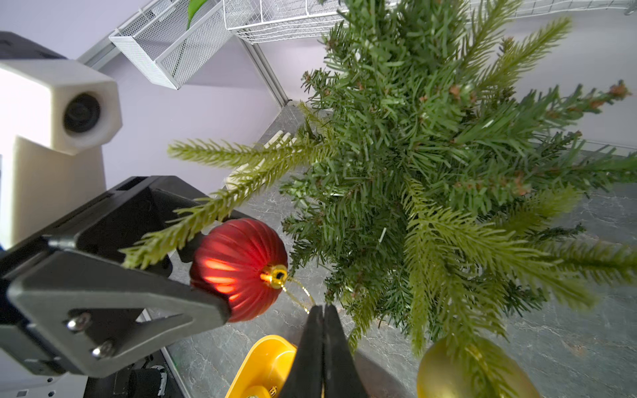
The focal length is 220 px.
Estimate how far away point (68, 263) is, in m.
0.103
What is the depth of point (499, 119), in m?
0.130
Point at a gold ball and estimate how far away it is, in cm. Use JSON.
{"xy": [441, 382], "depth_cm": 11.6}
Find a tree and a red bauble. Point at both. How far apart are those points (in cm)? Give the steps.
Tree: at (439, 181), depth ≈ 14.9 cm
Red bauble: at (242, 247), depth ≈ 11.9 cm
Offset in the image plane ≈ 12.6 cm
Depth offset = 14.9 - 11.9 = 3.0 cm
Distance = sqrt(offset in the image plane^2 + depth offset^2) = sqrt(12.6^2 + 3.0^2) = 13.0 cm
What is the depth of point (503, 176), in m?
0.110
